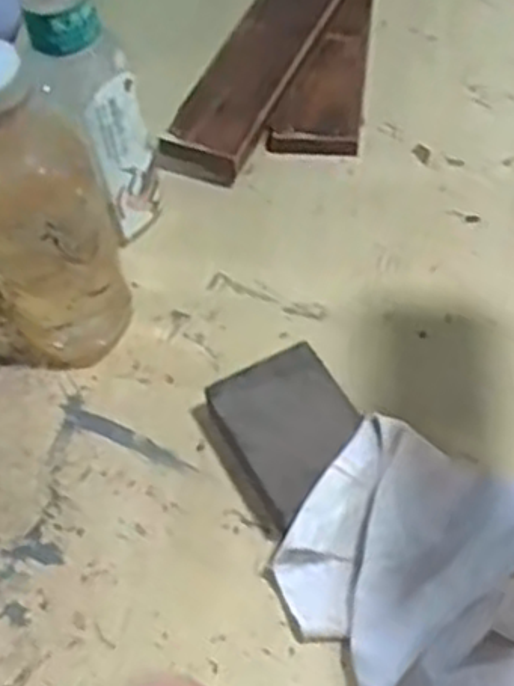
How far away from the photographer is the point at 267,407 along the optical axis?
0.56m

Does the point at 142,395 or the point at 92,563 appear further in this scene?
the point at 142,395

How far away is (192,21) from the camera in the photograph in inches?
31.26

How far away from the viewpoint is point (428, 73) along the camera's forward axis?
76.2cm

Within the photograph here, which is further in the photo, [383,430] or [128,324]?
[128,324]

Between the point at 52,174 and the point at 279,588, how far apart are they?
0.24 meters

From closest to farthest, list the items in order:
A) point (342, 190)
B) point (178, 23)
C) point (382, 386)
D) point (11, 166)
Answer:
point (11, 166) < point (382, 386) < point (342, 190) < point (178, 23)

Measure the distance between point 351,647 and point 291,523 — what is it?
70 millimetres

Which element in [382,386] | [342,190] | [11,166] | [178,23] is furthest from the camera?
[178,23]

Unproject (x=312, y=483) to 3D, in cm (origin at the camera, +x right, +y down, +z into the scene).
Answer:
(3.0, 7.5, 53.0)

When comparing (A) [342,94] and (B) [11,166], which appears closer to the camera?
(B) [11,166]

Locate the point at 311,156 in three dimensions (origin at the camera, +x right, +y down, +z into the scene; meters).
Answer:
(0.039, -0.132, 0.726)

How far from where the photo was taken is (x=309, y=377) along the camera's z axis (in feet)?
1.87

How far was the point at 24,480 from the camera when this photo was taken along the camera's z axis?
1.876 feet

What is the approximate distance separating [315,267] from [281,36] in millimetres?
194

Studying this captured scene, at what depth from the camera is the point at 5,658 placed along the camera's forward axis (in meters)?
0.51

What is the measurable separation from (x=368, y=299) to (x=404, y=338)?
3.6 cm

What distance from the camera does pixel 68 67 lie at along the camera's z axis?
23.88 inches

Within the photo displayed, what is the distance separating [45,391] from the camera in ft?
2.01

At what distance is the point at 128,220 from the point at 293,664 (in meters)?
0.31

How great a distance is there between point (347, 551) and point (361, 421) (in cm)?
7.2

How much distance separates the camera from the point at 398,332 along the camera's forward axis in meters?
0.62

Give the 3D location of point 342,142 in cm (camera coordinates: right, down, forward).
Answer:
(6.1, -14.0, 71.7)
